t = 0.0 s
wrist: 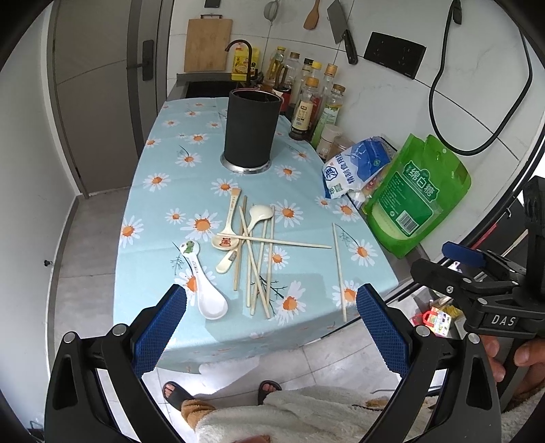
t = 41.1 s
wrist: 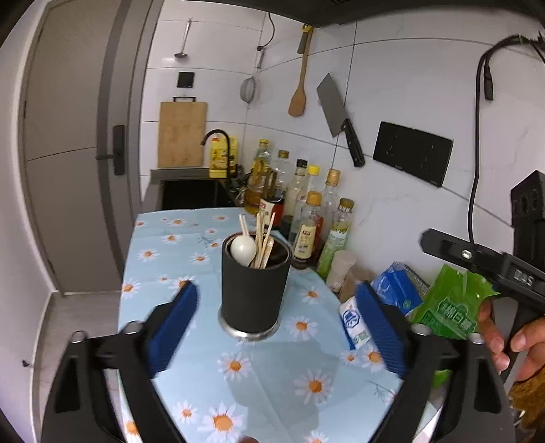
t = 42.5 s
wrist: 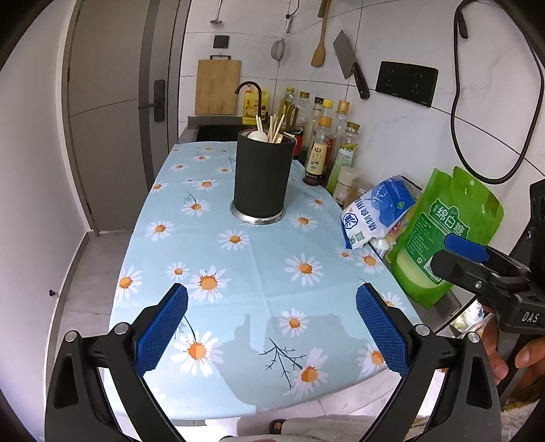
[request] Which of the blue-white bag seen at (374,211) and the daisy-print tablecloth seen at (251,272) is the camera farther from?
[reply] the blue-white bag
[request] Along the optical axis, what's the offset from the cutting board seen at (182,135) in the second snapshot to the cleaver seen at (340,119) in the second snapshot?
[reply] -55.2 centimetres
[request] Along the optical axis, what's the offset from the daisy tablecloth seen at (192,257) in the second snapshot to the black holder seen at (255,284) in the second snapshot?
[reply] -23.7 centimetres
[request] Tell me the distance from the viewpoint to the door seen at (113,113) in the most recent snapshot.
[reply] 91.5 centimetres
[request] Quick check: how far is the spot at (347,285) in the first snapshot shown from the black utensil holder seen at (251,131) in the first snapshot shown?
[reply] 32.8 centimetres
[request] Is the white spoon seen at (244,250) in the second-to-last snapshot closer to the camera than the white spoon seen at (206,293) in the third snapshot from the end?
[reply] no
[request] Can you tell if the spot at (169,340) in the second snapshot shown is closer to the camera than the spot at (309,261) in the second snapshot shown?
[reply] yes
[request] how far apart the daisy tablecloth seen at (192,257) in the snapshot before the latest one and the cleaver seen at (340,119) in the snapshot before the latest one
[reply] 52.0 centimetres
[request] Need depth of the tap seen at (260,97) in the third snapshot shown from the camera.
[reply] 101.2 centimetres
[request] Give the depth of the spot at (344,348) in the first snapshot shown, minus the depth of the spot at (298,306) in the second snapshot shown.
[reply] 61.5 centimetres
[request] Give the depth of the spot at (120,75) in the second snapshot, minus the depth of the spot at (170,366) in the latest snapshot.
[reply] 57.6 centimetres
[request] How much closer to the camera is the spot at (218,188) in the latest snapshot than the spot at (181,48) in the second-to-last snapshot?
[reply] 31.6 centimetres
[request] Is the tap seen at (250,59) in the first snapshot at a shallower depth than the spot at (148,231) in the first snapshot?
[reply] no
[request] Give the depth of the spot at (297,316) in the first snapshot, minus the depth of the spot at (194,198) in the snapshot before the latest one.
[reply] -89.7 centimetres
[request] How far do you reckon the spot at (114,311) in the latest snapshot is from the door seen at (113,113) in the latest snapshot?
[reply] 138.3 centimetres
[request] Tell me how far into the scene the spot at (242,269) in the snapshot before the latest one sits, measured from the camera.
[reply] 29.1 centimetres
